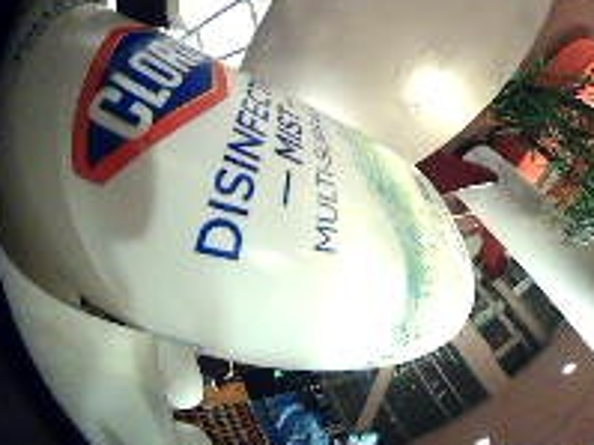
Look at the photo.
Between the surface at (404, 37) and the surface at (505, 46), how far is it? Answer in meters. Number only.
0.229
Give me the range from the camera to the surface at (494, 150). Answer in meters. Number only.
1.250
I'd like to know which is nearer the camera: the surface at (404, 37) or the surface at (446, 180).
surface at (404, 37)
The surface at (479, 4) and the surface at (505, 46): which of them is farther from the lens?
surface at (505, 46)
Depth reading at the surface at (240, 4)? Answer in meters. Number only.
0.154
